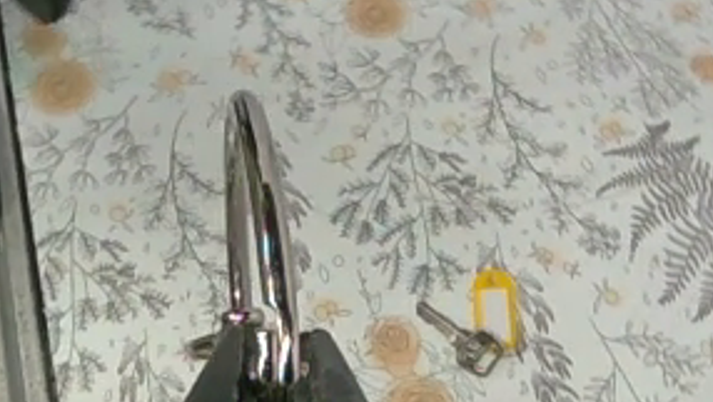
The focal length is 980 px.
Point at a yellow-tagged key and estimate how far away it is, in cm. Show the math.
Position in the image: (494, 293)
Edge pixels: (496, 270), (496, 338)
Size in the image = 338 - 270 = 68 px
Actual size ≈ 3.8 cm
Distance from the camera = focal length * actual size / size in the image = 980 * 3.8 / 68 = 54.8 cm
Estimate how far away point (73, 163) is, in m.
0.575
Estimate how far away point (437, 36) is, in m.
0.615
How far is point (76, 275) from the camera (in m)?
0.543
